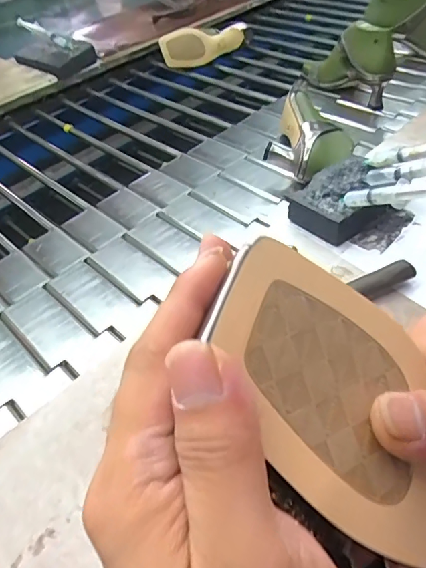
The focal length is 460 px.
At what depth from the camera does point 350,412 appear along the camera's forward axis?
0.161 meters

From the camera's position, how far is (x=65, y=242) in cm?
65.8

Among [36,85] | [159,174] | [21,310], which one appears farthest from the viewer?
[36,85]

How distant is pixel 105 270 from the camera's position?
1.981ft

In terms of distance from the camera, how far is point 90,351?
51.2cm

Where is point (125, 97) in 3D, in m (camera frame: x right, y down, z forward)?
(-0.196, -0.418, 1.038)

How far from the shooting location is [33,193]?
105.3 centimetres

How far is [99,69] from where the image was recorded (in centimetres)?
106.2

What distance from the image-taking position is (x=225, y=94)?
979mm

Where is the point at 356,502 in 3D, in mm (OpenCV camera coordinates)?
(47, 72, 150)

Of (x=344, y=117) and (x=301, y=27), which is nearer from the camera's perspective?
(x=344, y=117)

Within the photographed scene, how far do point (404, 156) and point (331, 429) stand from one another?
17.61 inches

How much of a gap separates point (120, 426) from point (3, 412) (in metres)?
0.395

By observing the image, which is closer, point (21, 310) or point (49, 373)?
point (49, 373)

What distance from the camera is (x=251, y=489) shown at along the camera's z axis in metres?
0.120

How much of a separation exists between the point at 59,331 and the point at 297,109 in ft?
1.587

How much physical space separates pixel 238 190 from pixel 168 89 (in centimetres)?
44.6

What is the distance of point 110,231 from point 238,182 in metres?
0.210

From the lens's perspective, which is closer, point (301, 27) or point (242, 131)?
point (242, 131)

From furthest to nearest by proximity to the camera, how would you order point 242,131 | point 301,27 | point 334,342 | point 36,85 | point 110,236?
point 301,27, point 36,85, point 242,131, point 110,236, point 334,342

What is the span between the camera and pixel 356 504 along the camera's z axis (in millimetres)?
150

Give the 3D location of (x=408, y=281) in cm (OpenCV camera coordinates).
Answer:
(19.4, -0.2, 45.1)

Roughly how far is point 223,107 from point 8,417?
0.731 metres
